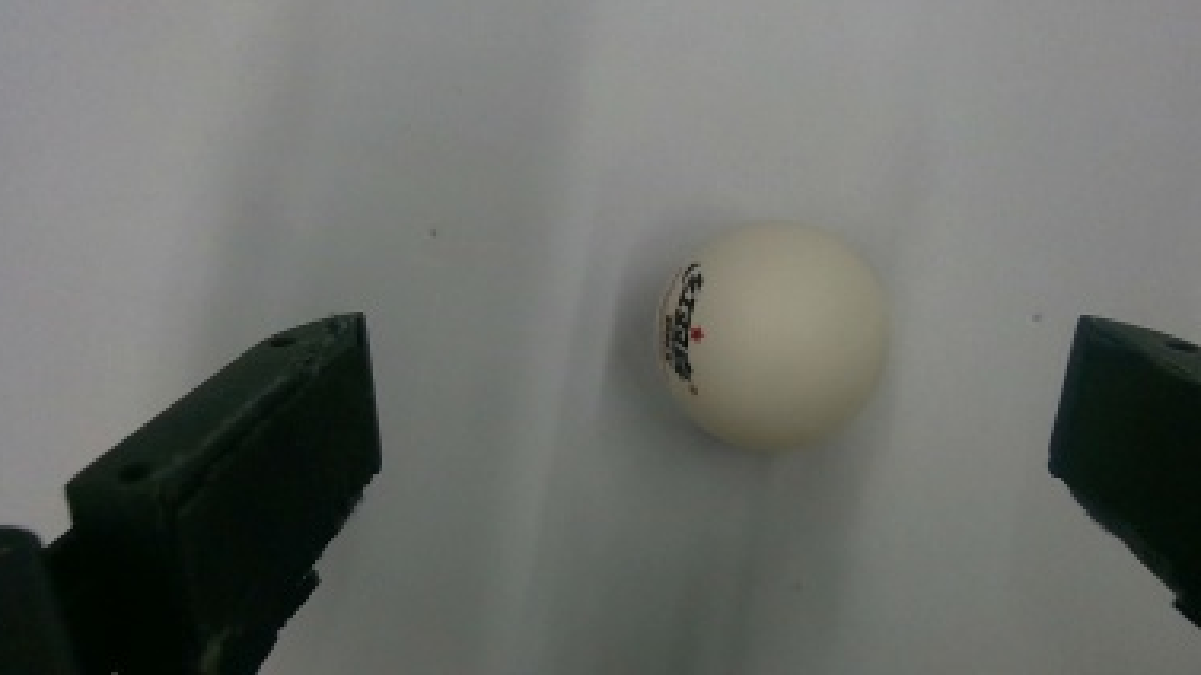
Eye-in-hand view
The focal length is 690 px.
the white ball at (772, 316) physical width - 0.036 m.
